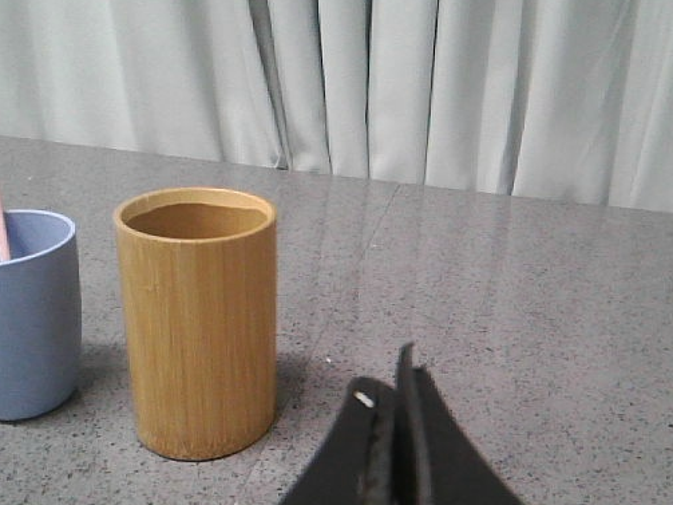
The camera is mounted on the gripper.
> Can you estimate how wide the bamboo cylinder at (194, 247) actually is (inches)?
3.0 inches.
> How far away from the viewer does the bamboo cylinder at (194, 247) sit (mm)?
312 millimeters.
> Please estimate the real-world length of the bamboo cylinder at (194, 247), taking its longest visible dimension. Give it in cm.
15.0 centimeters.
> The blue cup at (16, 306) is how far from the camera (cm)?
34.8 centimeters.
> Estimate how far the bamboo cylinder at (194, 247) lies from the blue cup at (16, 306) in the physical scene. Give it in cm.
11.3 centimeters.
